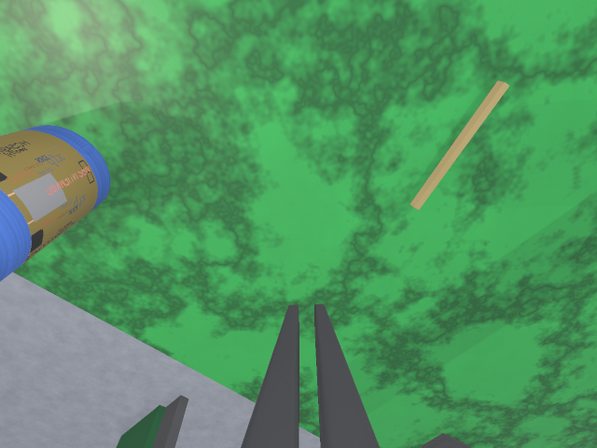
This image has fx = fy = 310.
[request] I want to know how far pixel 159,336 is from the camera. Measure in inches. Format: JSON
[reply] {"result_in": 10.1}
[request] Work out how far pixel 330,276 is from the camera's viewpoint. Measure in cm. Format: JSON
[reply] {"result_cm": 23.5}
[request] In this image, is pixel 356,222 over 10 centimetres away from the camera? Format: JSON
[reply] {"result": true}
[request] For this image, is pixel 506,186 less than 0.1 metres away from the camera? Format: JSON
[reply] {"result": false}
